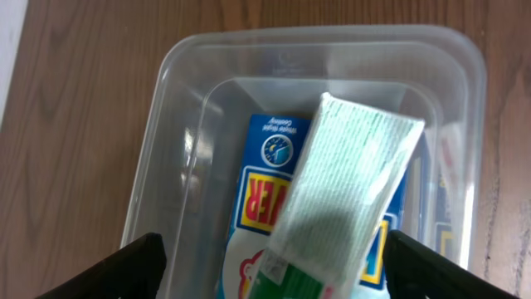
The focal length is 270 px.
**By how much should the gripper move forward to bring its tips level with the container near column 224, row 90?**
0.096 m

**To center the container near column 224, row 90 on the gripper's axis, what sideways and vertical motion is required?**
0.026 m left, 0.032 m up

